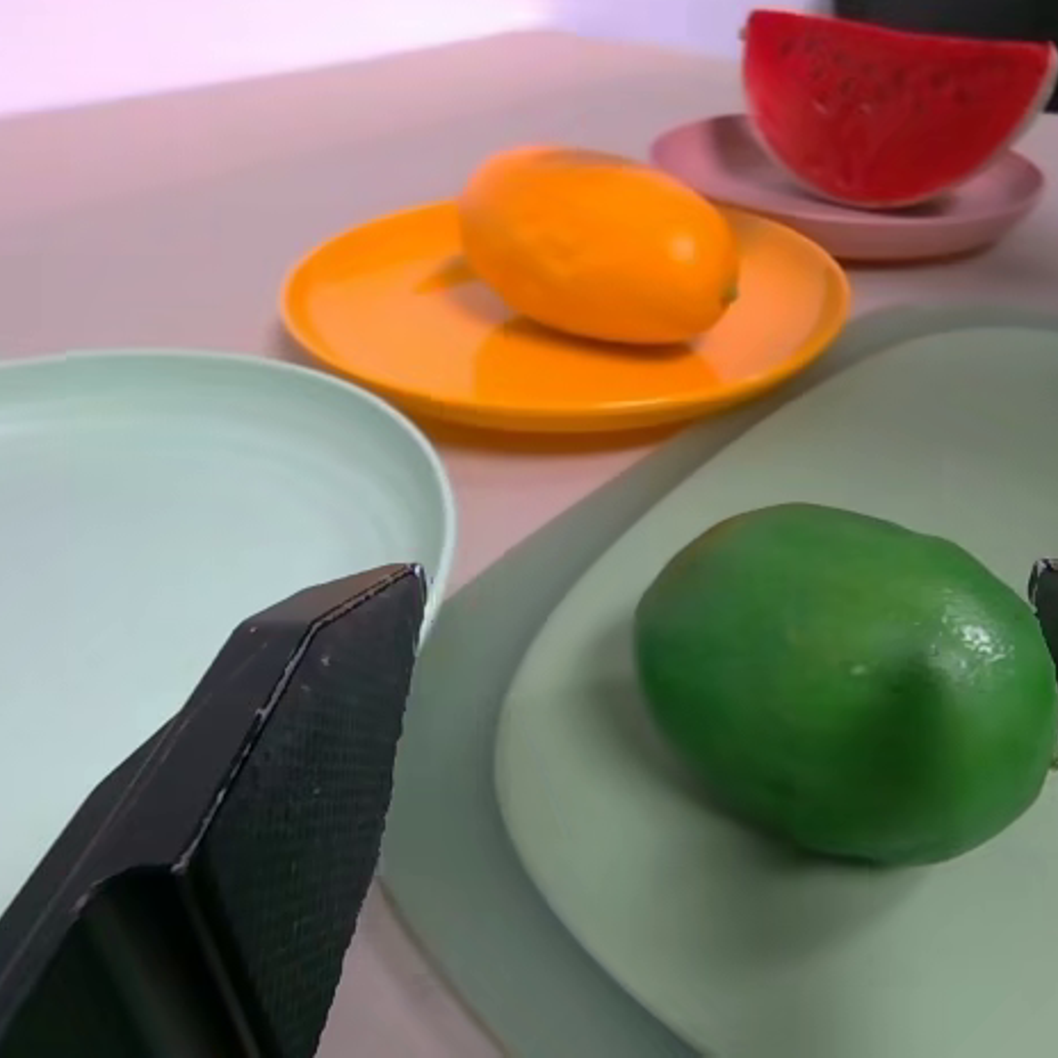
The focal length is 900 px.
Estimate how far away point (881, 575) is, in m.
0.120
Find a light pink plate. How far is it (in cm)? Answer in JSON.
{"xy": [712, 156], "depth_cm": 43.8}
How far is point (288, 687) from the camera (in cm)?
6.8
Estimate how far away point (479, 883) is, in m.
0.132
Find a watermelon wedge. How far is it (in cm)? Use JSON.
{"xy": [881, 117], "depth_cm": 37.2}
